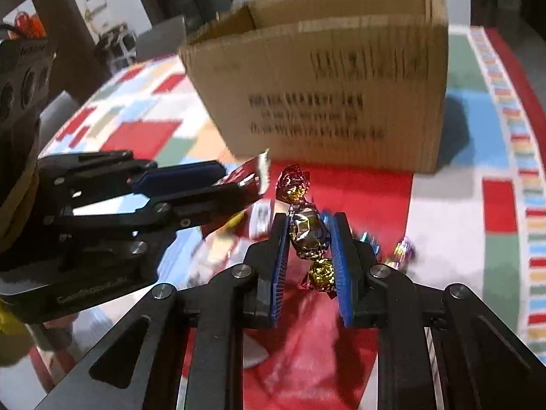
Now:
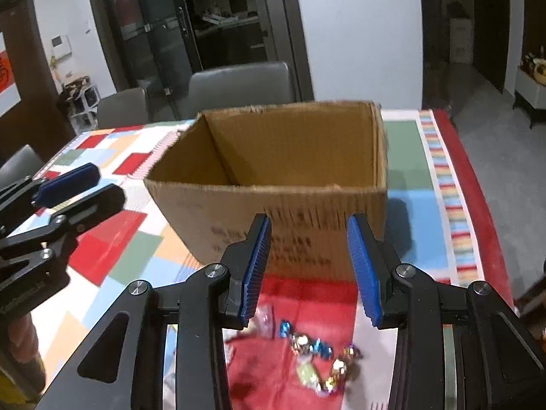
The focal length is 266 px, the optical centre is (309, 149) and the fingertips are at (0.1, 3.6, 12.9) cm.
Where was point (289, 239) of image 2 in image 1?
[338, 98]
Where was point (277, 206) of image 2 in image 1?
[326, 48]
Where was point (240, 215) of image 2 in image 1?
[283, 69]
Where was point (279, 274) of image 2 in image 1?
[322, 162]
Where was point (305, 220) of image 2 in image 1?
[358, 66]
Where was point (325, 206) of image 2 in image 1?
[380, 43]
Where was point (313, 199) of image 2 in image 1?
[368, 32]
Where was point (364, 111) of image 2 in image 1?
out of view
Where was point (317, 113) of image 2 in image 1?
out of view
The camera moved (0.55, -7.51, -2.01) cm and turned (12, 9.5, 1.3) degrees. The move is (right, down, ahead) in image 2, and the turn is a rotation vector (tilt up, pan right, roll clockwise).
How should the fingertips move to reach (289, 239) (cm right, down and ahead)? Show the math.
In image 1: (338, 98)
Lens distortion: small
With the camera's turn undone = (338, 98) rotated by (-12, -9.5, -1.3) degrees = (293, 154)
Shift in y = 154 - 239 = -85 px
Pixels from centre = 154 - 149 = 5 px
Depth = (focal length * move down - pixels from centre * move ahead) / shift = (266 * (-7.51) - 5 * (-2.01)) / (-85) = (-1997.66 - (-10.05)) / (-85) = -1987.61 / (-85) = 23.4 cm
Right of the camera: about -1.9 cm
Down from the camera: about 8.3 cm
From the fingertips = (right, down, depth) - fingertips = (-1.9, 8.3, 23.4) - (0.1, 3.6, 12.9) = (-2.0, 4.7, 10.5) cm
Between the fingers? no
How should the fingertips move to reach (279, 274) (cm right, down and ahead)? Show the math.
In image 1: (322, 162)
Lens distortion: too large to triangulate
Estimated depth: about 28.0 cm
Right of the camera: about -3.5 cm
Down from the camera: about 14.5 cm
From the fingertips = (right, down, depth) - fingertips = (-3.5, 14.5, 28.0) - (0.1, 3.6, 12.9) = (-3.6, 10.9, 15.1) cm
Between the fingers? no
